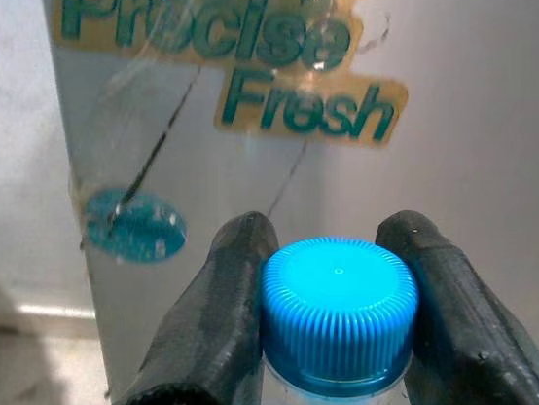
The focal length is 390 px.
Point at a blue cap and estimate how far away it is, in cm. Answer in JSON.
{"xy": [341, 296], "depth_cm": 6.9}
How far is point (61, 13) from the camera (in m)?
0.194
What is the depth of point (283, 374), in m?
0.071
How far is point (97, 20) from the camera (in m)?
0.196
